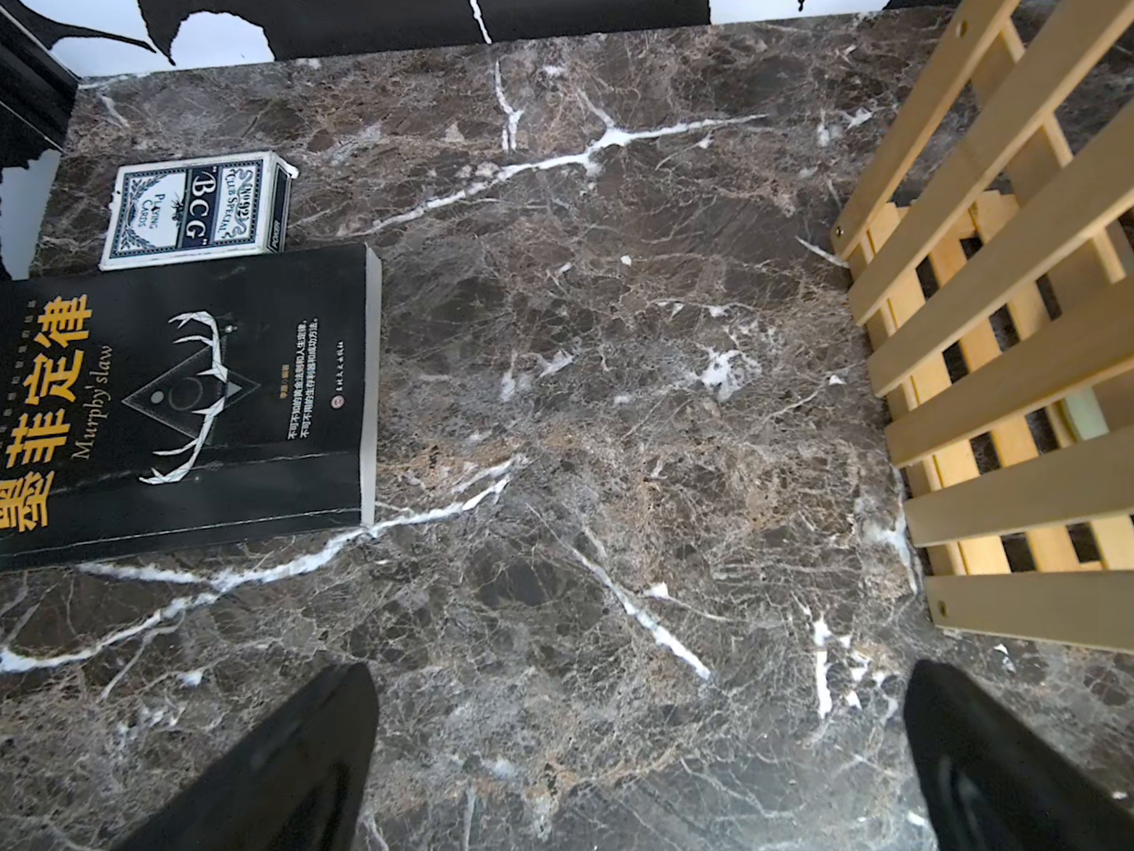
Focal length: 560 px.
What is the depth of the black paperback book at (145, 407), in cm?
29.5
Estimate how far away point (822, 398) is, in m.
0.304
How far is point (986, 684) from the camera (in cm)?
25.9
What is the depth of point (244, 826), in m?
0.064
